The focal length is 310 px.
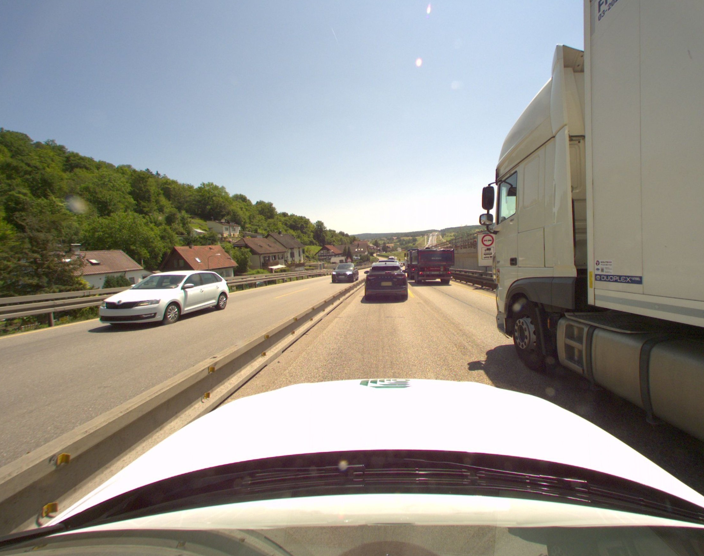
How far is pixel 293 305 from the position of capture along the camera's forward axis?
12.5 meters

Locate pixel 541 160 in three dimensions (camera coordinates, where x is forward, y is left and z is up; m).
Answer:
(3.61, -2.39, 1.45)

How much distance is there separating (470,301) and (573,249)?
9.01m

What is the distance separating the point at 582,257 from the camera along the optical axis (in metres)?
2.80

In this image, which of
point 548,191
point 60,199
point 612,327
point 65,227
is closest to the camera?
point 612,327

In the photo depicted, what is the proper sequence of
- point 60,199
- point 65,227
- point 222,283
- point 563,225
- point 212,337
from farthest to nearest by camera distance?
1. point 60,199
2. point 65,227
3. point 222,283
4. point 212,337
5. point 563,225

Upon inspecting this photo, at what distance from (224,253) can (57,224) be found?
85.6 feet

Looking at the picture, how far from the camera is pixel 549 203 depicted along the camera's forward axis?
343cm

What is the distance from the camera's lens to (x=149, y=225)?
6242 cm

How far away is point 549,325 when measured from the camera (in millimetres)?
3482

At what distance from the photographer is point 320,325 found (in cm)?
797

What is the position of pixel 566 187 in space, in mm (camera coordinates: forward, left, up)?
(3068, -2316, 956)

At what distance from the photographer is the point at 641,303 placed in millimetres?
2090

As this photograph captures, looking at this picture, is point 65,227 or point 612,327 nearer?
point 612,327

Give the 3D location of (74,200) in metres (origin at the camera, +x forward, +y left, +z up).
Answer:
(66.06, 54.33, 15.31)

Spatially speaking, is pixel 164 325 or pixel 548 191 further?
pixel 164 325

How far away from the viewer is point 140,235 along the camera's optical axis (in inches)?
2302

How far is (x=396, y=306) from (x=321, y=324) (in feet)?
12.4

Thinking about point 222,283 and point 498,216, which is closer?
point 498,216

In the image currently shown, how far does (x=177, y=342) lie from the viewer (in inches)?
267

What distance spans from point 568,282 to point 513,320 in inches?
68.3

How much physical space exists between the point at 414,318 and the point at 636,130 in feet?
22.1

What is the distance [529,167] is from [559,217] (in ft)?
3.48
